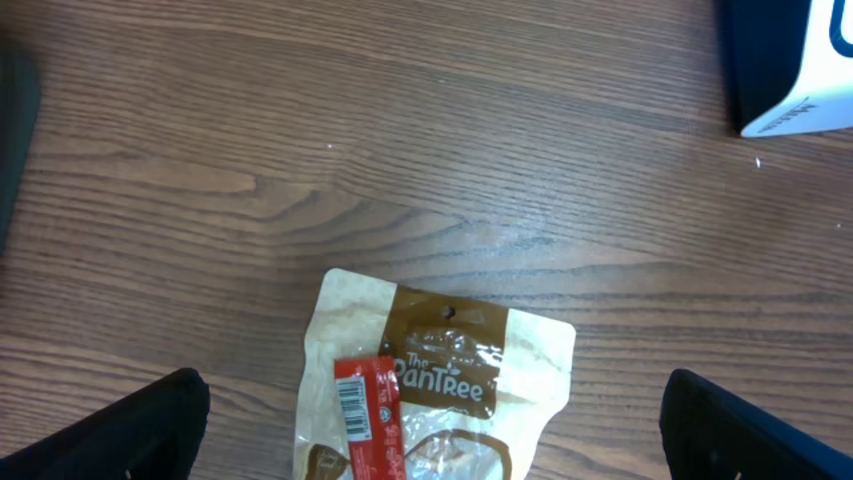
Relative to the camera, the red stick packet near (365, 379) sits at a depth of 23.1 centimeters.
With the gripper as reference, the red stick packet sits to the left.
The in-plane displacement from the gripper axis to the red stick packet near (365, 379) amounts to 3.2 centimeters left and 9.6 centimeters down.
